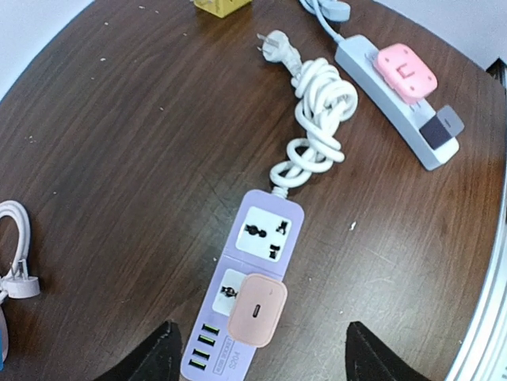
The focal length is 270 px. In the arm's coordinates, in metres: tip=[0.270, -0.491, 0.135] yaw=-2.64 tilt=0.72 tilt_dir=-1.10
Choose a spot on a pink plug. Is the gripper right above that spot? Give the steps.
Pink plug: pixel (404, 71)
Spot straight below the gripper: (260, 317)
Error right in the picture ≈ 0.149 m
Error up in the picture ≈ 0.218 m
Picture right, in the arm's axes = (cos(yaw), sin(yaw)) = (cos(-2.64), sin(-2.64)) = (-0.877, -0.481)
Picture up, in the arm's axes = (-sin(yaw), cos(yaw)) = (0.481, -0.877)
Move = error right · picture right + error up · picture up = 0.149 · (-0.877, -0.481) + 0.218 · (0.481, -0.877) = (-0.026, -0.263) m
New position = tip + move = (0.270, -0.491) + (-0.026, -0.263) = (0.244, -0.754) m
Length of the move = √((-0.026)² + (-0.263)²) = 0.264 m
Lined up (within 0.02 m)? 0.264 ≥ 0.02, so no
